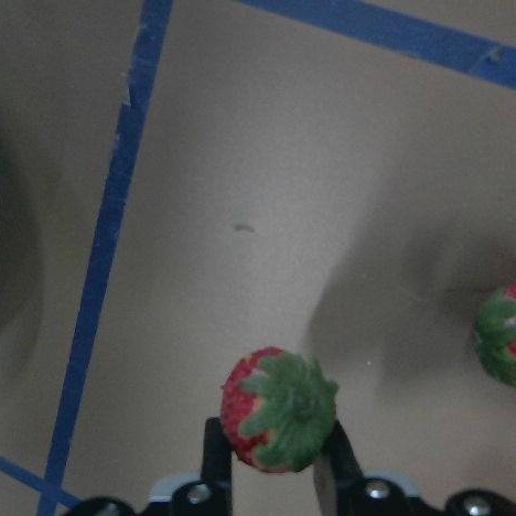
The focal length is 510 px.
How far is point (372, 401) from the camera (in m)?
0.18
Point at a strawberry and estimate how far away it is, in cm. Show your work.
Pixel: (278, 408)
Edge pixels: (258, 468), (294, 354)
Size in the image = √((294 - 258)² + (468 - 354)²) = 120 px
Real size ≈ 3.2 cm
Distance = focal length × real size / size in the image = 510 × 3.2 / 120 = 13.6 cm
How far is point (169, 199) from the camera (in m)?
0.18
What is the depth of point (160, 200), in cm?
18.1
